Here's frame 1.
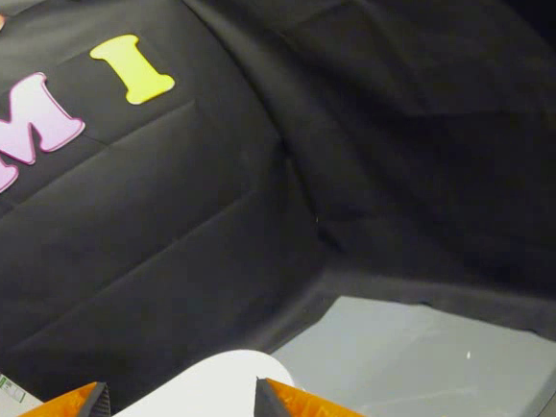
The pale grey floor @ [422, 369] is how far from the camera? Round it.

0.66 meters

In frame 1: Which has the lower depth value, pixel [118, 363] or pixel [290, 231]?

pixel [118, 363]

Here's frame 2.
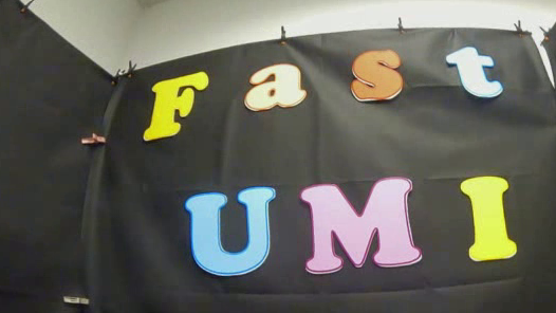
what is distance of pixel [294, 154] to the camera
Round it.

1.25 meters

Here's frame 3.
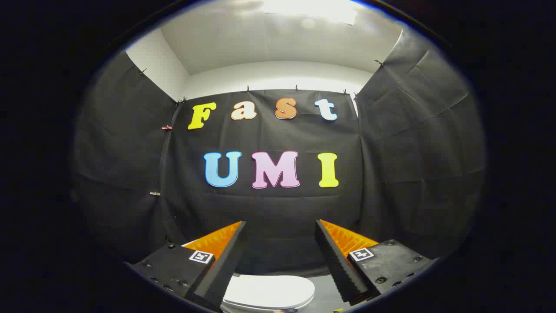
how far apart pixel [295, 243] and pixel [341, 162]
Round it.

0.85 meters

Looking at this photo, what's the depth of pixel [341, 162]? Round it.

1.14 meters

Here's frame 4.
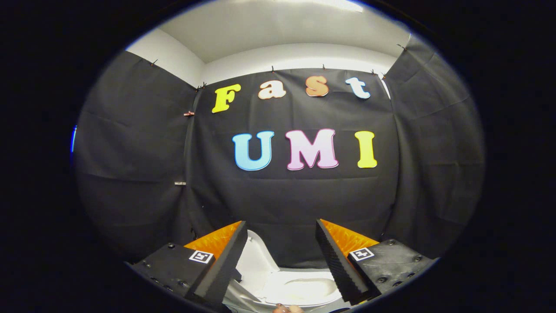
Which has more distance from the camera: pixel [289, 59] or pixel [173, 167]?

pixel [289, 59]

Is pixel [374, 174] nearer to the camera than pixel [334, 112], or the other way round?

pixel [374, 174]

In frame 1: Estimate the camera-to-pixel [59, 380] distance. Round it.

0.70 meters

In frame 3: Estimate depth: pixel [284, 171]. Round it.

1.09 meters

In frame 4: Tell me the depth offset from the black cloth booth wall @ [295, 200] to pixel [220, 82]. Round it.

0.43 meters

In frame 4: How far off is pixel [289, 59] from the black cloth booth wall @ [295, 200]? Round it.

1.94 meters

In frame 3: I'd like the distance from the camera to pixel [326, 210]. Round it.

1.00 meters

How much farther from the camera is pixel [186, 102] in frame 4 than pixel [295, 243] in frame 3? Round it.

0.29 meters

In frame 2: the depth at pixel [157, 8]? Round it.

3.30 meters

